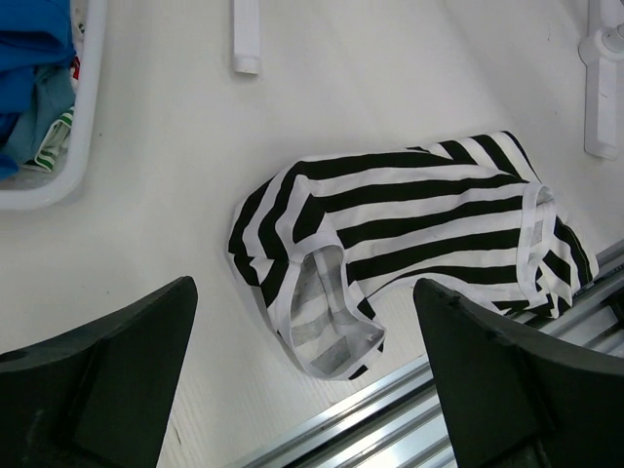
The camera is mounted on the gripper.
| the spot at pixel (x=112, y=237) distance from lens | 35.9 cm |
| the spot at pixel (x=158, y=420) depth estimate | 11.2 cm |
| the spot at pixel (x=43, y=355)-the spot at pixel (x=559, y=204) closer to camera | the spot at pixel (x=43, y=355) |
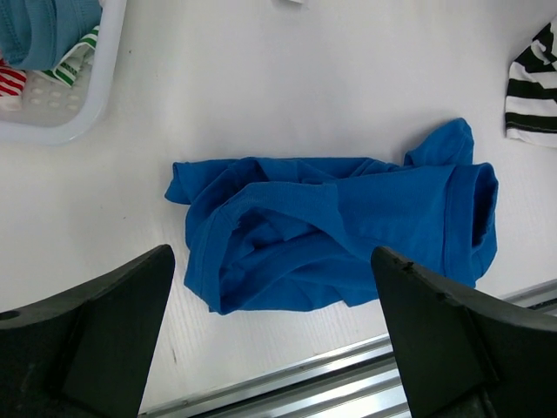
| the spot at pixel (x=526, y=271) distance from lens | 37.9 cm |
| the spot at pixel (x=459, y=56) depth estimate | 36.9 cm |
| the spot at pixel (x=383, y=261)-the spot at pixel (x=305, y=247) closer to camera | the spot at pixel (x=383, y=261) |
